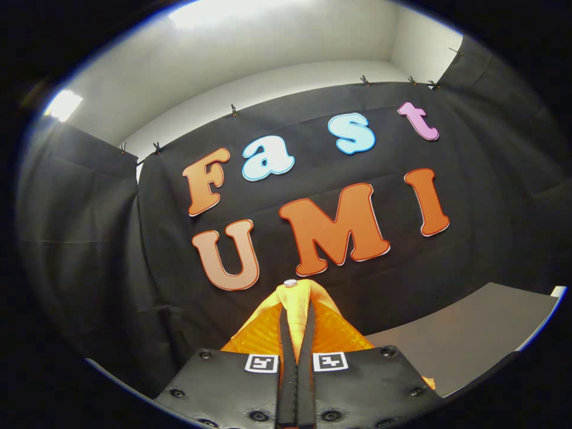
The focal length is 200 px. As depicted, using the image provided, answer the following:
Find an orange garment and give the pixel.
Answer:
(295,306)

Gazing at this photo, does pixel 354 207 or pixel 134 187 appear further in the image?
pixel 134 187

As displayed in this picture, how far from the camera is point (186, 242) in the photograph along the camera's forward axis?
0.93 meters

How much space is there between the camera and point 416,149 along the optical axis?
0.81 metres

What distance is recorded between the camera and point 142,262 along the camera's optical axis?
0.90 m

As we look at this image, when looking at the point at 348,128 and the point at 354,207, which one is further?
the point at 348,128

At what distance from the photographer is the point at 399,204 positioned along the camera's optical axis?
30.27 inches

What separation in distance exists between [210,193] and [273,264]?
52.9cm

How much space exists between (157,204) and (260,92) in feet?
3.67

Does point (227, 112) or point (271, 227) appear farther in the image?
point (227, 112)

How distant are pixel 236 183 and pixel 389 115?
3.216 feet

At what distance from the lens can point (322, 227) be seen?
80.2 cm

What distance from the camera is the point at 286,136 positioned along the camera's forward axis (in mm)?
972

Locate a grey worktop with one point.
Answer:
(466, 333)

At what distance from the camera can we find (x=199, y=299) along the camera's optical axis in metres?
0.85

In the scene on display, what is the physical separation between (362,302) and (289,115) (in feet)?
3.89

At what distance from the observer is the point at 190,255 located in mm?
908

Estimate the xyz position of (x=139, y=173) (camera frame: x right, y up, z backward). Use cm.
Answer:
(-118.1, 39.2, -120.2)

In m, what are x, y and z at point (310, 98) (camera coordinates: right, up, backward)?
(0.141, 0.843, -1.020)
